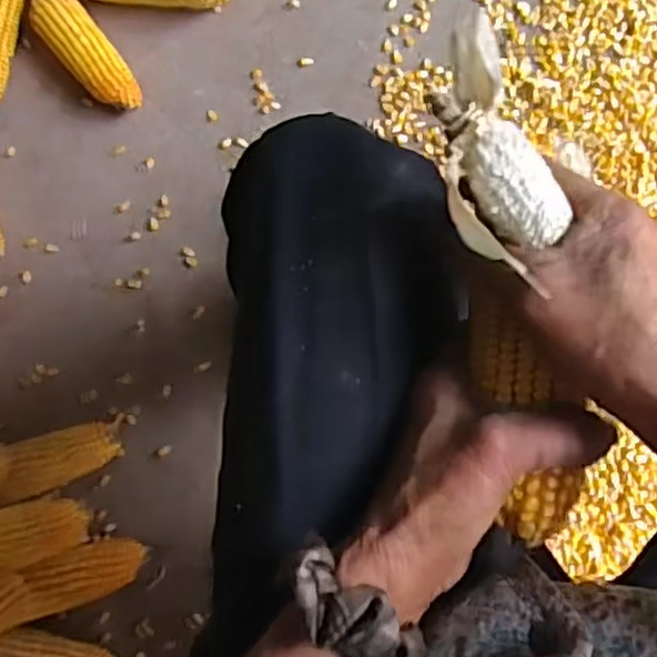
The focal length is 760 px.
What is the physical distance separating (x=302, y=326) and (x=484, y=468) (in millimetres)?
102

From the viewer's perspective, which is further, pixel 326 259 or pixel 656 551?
pixel 656 551

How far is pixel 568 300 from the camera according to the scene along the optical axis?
28.2cm

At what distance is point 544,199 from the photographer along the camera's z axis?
0.958 ft

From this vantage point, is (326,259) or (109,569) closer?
(326,259)

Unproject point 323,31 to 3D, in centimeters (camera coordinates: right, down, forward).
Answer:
(-0.5, -32.6, 82.3)

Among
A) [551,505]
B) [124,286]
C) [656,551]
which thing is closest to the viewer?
[551,505]

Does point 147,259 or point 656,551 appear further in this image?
point 147,259

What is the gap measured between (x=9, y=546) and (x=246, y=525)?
0.456 m

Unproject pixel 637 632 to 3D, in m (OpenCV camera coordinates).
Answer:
(0.121, 0.118, 0.296)

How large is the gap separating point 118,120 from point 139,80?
0.167 feet

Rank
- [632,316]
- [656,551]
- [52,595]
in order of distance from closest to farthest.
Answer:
[632,316], [656,551], [52,595]

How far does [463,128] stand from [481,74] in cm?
2.8

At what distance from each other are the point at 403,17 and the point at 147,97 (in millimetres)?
297

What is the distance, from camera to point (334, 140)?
349 mm

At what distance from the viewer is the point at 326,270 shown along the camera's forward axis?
34.3cm

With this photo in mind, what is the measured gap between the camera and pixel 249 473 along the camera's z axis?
0.357 metres

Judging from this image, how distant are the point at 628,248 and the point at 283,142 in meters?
0.161

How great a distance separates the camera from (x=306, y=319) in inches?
13.48

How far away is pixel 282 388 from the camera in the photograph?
34.0 centimetres

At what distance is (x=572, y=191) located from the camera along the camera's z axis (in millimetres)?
303

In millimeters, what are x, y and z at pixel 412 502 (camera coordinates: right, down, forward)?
(34, 68, 306)

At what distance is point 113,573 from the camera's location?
2.649 ft
